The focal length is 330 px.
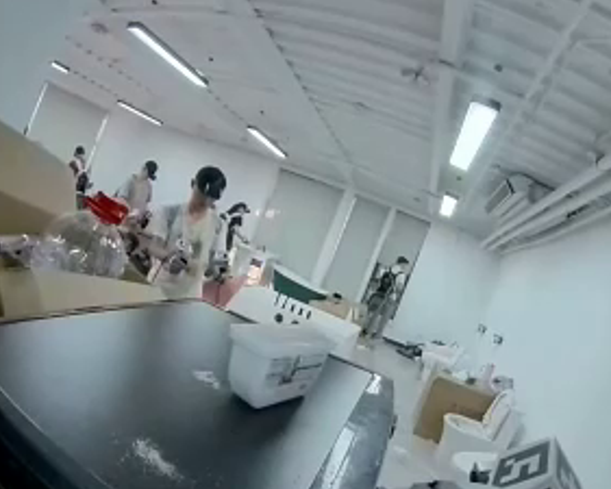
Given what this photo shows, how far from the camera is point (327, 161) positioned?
4.870m

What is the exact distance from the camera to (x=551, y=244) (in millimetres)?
3061

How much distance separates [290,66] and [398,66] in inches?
51.49

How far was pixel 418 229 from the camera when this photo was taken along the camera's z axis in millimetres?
4365

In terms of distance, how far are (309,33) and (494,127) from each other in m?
1.617

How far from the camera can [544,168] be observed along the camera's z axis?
2536 millimetres

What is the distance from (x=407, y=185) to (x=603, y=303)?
2.981 meters

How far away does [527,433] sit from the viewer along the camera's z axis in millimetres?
1847

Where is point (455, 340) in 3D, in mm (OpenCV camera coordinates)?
(2012, 1293, 4008)

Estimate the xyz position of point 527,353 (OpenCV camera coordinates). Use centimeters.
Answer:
(212.3, 102.5, 255.1)

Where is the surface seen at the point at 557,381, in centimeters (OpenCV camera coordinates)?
(181.6, 98.0, 176.6)

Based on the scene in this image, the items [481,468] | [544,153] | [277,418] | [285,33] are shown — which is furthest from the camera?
[285,33]

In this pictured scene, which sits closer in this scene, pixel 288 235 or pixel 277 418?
pixel 277 418

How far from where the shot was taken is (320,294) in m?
4.704

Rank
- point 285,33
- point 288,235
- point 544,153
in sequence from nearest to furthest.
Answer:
point 544,153
point 285,33
point 288,235

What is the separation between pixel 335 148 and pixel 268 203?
127.3 centimetres

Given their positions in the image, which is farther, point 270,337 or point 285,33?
point 285,33

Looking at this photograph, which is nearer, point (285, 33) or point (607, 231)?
point (607, 231)

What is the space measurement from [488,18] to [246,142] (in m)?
4.203

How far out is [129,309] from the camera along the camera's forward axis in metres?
0.617

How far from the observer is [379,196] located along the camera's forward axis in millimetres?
4607

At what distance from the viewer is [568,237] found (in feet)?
8.666

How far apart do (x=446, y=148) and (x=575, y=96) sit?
1472 mm
